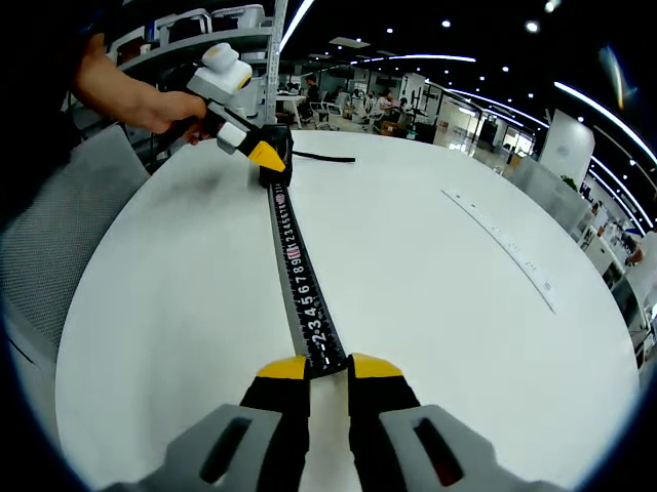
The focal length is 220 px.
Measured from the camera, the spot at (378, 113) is 423.1 centimeters away.
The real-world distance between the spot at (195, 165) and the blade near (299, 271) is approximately 37.3 centimeters.
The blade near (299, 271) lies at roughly 17.0 centimeters from the camera.
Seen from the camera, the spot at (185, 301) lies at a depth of 14.6 centimeters.
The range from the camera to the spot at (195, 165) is 35.6 centimeters.
